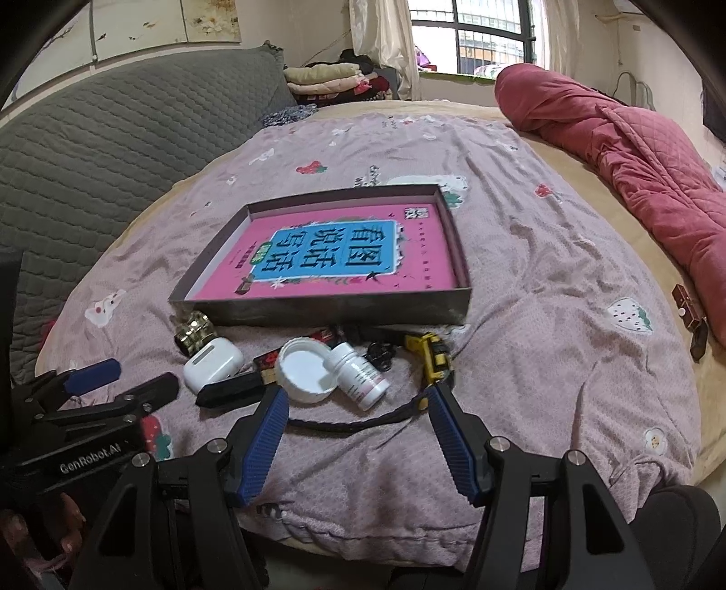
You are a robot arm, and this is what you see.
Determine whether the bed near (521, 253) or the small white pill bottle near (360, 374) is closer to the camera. the small white pill bottle
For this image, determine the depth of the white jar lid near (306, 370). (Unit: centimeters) 19.7 cm
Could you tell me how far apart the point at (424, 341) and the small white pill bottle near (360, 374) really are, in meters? 0.051 m
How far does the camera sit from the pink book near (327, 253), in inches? 12.1 in
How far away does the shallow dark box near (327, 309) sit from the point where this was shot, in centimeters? 22.8 cm
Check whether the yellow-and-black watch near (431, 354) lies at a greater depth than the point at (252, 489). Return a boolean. true
